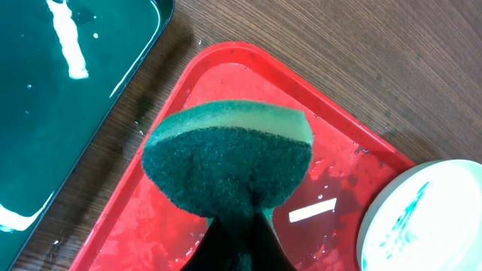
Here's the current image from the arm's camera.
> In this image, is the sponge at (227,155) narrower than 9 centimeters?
yep
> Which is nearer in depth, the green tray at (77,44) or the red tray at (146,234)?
green tray
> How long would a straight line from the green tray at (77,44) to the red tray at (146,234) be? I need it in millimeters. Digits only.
160
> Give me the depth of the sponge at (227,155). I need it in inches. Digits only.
3.0
